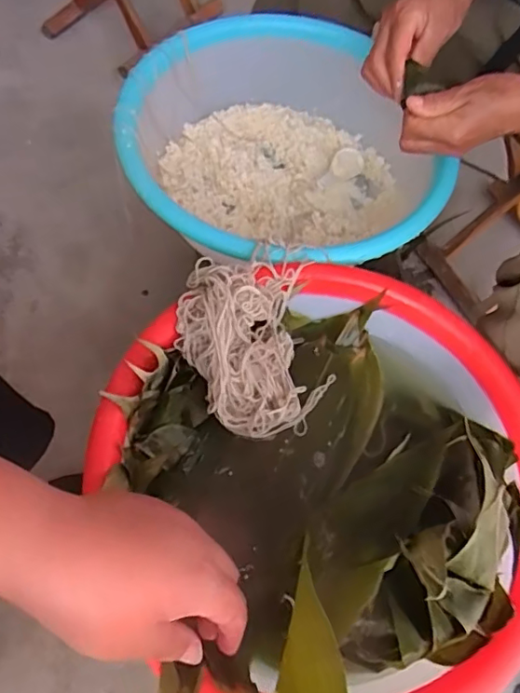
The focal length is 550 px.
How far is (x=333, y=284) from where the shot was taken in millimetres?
506

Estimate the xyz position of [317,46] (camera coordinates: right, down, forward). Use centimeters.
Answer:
(7.0, -36.7, 67.6)

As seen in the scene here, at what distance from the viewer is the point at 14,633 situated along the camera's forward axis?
0.653 meters

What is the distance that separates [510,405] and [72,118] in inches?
36.72

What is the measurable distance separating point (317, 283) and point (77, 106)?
77.4cm

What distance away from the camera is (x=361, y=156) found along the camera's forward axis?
0.712 m

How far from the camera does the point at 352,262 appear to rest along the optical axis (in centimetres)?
51.2

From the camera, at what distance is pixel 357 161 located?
0.709m

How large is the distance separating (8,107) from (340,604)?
1.072m

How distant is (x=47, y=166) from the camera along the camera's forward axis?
103.4cm

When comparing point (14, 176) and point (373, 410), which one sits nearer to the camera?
point (373, 410)

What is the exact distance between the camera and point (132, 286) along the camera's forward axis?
0.898 meters

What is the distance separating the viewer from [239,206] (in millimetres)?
664

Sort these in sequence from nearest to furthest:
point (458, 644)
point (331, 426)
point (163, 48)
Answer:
1. point (458, 644)
2. point (331, 426)
3. point (163, 48)

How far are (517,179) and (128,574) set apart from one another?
82.5cm

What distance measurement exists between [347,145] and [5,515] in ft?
2.012

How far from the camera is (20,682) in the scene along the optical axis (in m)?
0.634

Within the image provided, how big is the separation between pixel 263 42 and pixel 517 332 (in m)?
0.462

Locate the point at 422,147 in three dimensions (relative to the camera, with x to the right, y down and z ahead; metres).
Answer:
(0.159, -0.194, 0.540)

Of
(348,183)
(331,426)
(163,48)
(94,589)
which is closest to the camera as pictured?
(94,589)

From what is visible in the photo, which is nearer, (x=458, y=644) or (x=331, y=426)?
(x=458, y=644)

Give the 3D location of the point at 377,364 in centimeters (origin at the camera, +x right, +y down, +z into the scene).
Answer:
(11.3, 1.7, 52.9)

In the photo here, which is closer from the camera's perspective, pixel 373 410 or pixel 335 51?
pixel 373 410
